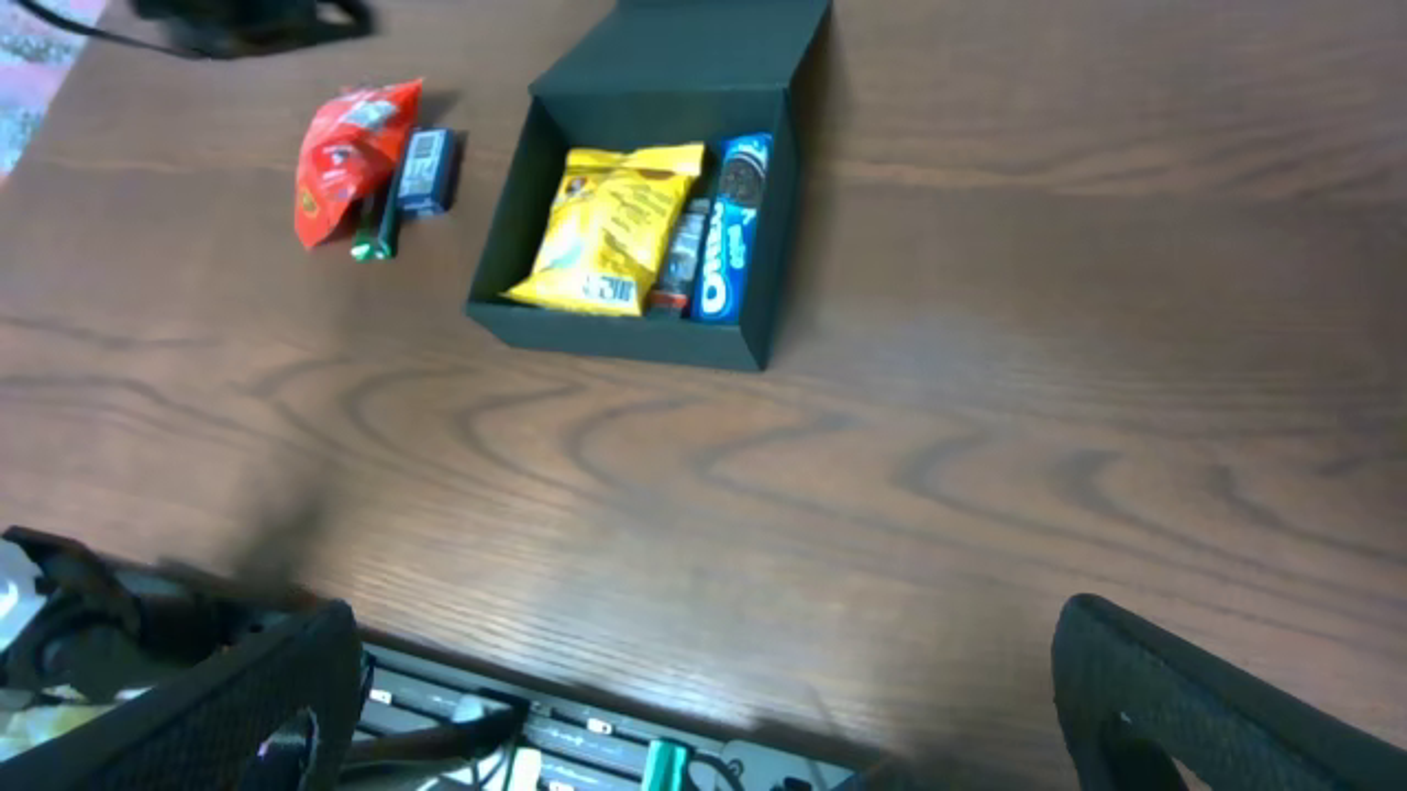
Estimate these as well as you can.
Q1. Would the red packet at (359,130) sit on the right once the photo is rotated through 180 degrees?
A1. yes

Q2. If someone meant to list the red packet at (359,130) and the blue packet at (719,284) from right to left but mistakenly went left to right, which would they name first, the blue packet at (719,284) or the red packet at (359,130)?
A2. the red packet

